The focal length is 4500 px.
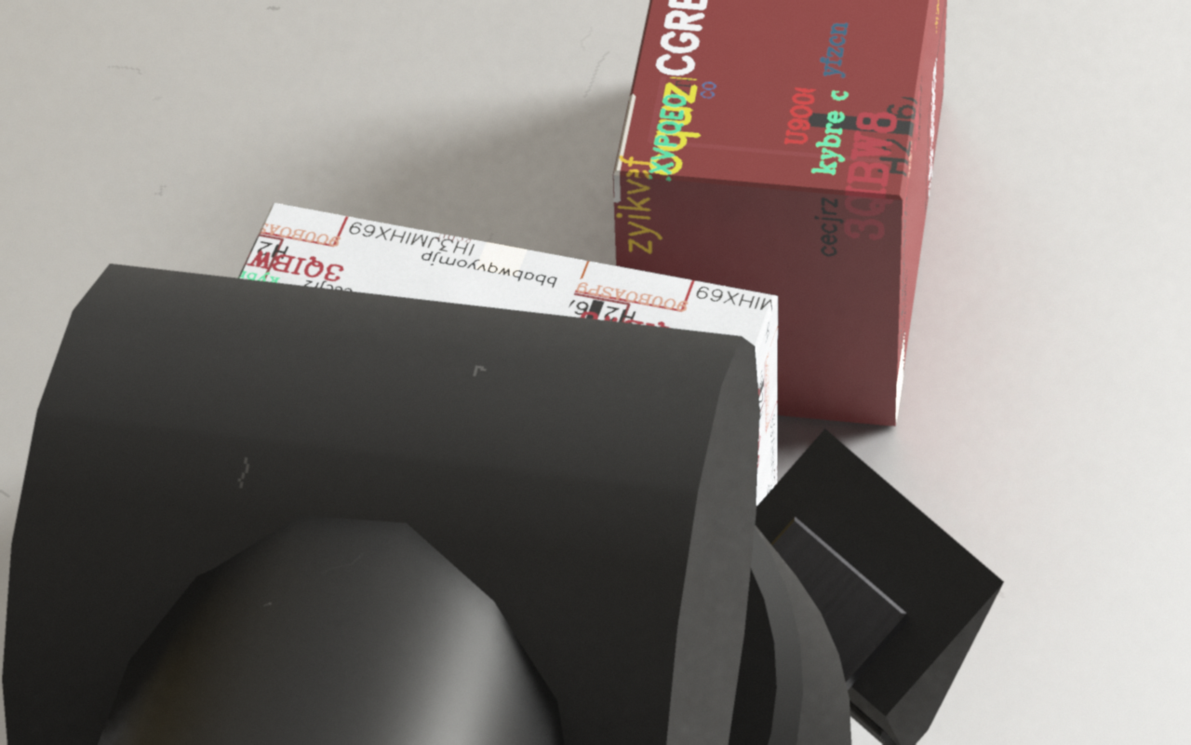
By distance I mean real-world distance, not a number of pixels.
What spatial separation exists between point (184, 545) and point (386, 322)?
37 mm

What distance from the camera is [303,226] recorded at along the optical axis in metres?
1.012

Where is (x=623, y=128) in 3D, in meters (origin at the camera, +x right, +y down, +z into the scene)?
(0.006, -0.056, 1.029)

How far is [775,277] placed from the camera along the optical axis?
40.77 inches

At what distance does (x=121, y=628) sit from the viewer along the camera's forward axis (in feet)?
1.613

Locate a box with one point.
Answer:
(791, 176)

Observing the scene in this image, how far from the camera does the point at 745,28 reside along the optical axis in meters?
1.050

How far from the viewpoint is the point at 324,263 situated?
100.4cm

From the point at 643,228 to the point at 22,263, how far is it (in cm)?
17.3

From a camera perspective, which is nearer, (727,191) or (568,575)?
(568,575)

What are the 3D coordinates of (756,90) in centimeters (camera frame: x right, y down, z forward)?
(3.7, -6.5, 103.5)

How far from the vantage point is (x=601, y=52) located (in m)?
1.158

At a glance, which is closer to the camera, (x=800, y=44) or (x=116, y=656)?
(x=116, y=656)

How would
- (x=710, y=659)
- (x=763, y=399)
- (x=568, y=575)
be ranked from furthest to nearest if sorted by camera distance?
1. (x=763, y=399)
2. (x=710, y=659)
3. (x=568, y=575)

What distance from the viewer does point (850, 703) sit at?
2.475 ft

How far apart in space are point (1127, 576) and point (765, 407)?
97 mm

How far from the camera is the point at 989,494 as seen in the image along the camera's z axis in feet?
3.453

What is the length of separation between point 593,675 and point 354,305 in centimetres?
5.6
